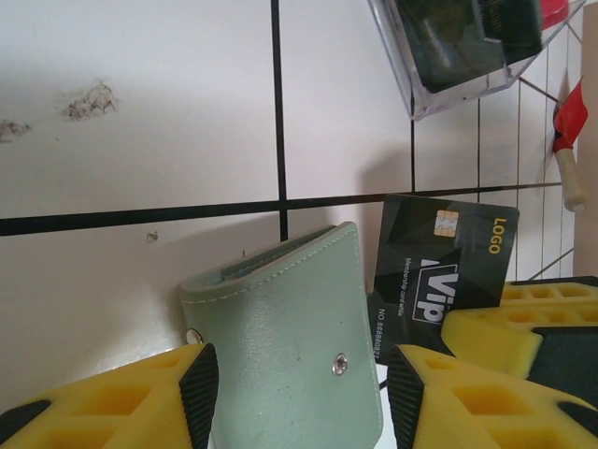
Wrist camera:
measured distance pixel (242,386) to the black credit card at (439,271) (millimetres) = 98
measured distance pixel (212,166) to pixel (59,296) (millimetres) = 56
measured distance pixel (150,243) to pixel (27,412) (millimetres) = 53
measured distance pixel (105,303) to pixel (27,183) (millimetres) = 35
